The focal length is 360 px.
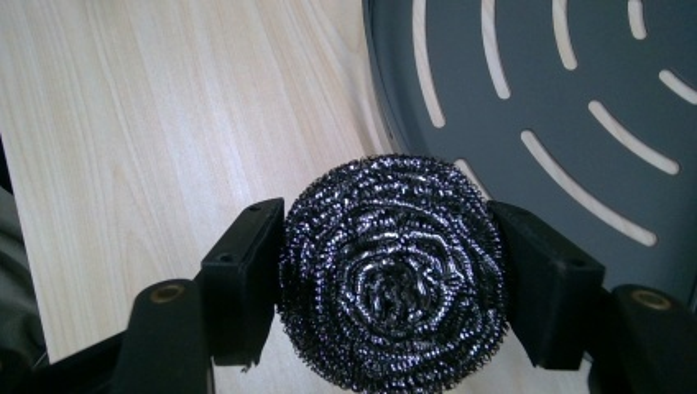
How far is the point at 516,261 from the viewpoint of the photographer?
76mm

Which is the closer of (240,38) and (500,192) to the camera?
(500,192)

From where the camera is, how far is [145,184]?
21.8cm

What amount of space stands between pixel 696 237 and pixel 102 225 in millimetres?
328

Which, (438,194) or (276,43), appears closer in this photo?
(438,194)

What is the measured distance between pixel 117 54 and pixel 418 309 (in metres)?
0.260

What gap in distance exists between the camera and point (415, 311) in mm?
69

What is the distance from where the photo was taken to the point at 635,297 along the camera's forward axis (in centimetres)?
6.3

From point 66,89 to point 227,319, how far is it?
25.2 centimetres

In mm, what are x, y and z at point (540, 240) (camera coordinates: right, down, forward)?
(38, 8, 70)

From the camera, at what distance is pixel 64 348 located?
0.687 feet

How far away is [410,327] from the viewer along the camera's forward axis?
6.9 centimetres

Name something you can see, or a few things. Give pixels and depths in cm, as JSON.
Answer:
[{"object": "round steel-wool scourer", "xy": [393, 271], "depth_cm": 6.9}, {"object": "dark grey quarter-round shelf", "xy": [526, 99], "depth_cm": 19.8}]

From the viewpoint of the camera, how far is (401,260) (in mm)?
69

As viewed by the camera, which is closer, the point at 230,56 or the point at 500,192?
the point at 500,192

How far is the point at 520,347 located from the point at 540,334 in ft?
0.443

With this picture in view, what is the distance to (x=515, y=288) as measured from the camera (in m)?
0.077

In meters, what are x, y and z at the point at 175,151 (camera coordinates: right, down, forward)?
(-0.106, -0.029, 0.219)
